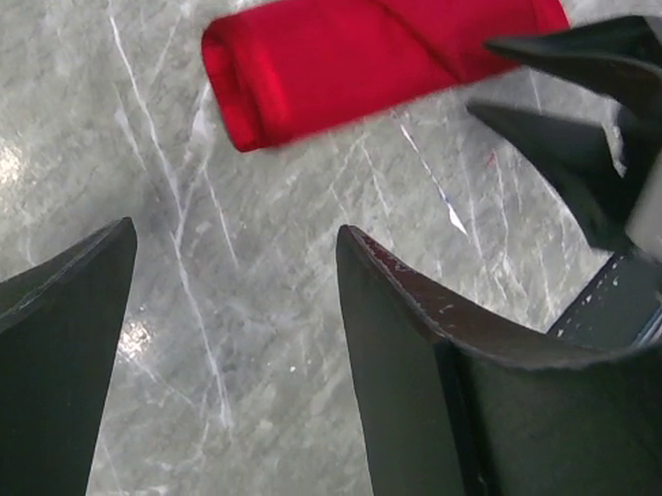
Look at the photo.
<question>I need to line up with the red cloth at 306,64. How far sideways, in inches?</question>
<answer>Right: 1.2 inches</answer>
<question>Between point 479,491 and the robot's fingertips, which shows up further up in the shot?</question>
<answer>The robot's fingertips</answer>
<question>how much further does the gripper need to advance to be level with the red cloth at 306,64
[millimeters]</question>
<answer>144 millimeters</answer>
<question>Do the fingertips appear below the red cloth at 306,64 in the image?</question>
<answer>Yes</answer>
